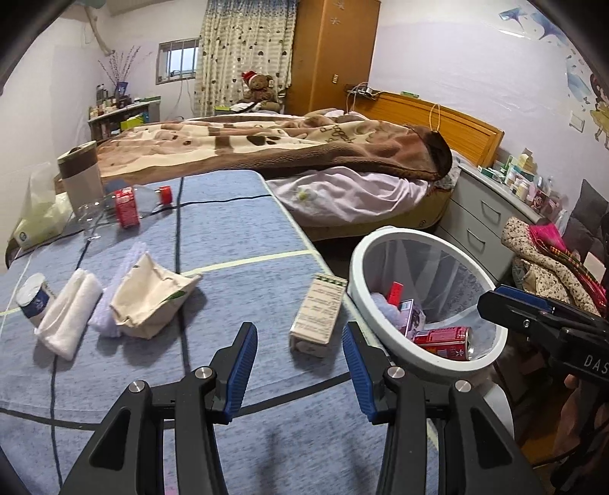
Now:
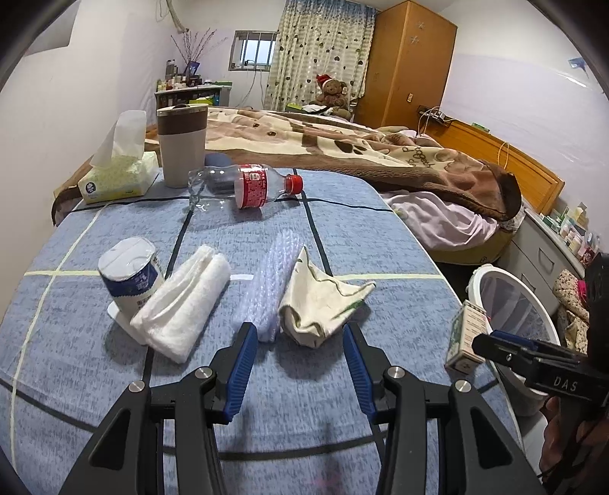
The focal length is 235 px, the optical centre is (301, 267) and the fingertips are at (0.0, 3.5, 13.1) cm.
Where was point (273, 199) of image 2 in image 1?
[150, 213]
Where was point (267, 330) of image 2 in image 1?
[108, 327]
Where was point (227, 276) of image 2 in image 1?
[98, 290]
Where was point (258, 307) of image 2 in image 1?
[101, 310]
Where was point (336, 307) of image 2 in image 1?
[158, 301]
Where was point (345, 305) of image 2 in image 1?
[164, 299]
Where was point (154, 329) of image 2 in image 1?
[49, 336]
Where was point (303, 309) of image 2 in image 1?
[134, 307]
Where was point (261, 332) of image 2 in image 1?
[102, 329]
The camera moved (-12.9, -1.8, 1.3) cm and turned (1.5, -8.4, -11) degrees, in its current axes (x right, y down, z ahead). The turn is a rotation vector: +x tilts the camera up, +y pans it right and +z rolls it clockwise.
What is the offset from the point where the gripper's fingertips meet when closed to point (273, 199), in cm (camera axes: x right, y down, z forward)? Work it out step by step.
In image 1: (150, 213)
Lens distortion: too large to triangulate
Estimated depth ≈ 31.8 cm
Right of the camera ≈ -3.9 cm
Down from the camera ≈ -9.5 cm
From the fingertips = (right, down, depth) - fingertips = (-3.9, -9.5, 31.8) - (0.0, 3.5, 13.1) = (-3.9, -13.0, 18.7) cm
Between the fingers? no
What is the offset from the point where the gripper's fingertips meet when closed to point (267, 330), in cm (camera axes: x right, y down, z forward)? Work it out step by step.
In image 1: (108, 327)
Lens distortion: too large to triangulate
Estimated depth ≈ 16.0 cm
Right of the camera = (x - centre x) × depth / focal length = (267 - 301) × 16.0 / 235 = -2.3 cm
Down from the camera = (y - centre y) × depth / focal length = (330 - 267) × 16.0 / 235 = 4.3 cm
From the fingertips = (right, down, depth) - fingertips = (-2.3, 4.3, 16.0) - (0.0, 3.5, 13.1) = (-2.3, 0.8, 2.9) cm
Between the fingers? no
